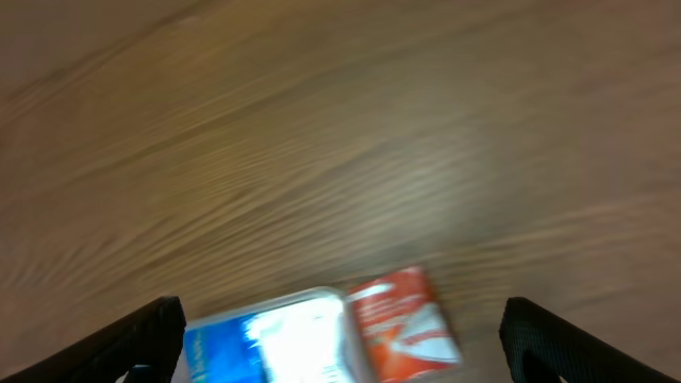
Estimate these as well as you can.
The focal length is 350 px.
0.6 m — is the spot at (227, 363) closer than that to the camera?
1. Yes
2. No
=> 1
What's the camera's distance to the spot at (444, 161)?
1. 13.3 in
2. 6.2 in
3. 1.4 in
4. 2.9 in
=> 1
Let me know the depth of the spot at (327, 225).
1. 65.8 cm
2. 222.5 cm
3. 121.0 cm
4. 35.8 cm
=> 4
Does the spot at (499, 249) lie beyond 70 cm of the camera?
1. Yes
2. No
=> 2
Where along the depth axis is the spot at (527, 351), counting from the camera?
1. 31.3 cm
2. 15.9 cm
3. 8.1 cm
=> 3
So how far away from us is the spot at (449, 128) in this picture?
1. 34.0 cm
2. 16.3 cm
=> 1
